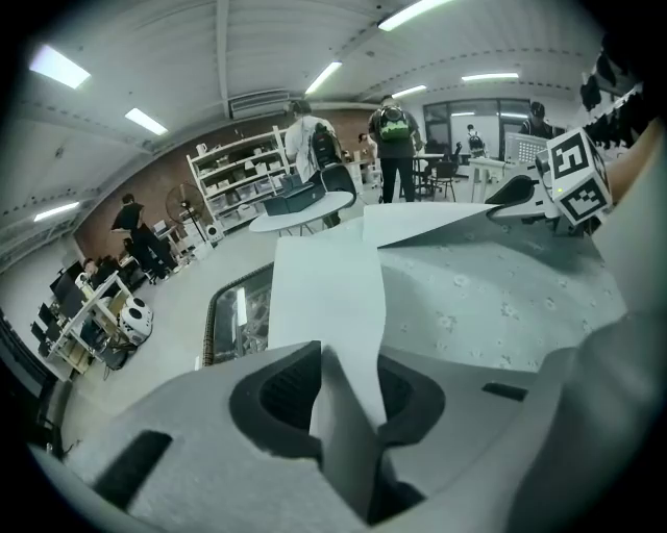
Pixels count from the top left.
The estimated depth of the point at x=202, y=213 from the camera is 3.05 m.
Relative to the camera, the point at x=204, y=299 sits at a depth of 1.43 m.
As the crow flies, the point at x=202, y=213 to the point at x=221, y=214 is 0.62 m.
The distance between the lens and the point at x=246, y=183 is 3.13 m.
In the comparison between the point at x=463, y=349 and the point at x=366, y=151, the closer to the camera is the point at x=463, y=349.
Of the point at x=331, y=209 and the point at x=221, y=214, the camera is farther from the point at x=221, y=214.
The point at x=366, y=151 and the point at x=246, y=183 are 3.84 m apart.
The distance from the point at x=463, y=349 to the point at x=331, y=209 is 0.52 m.
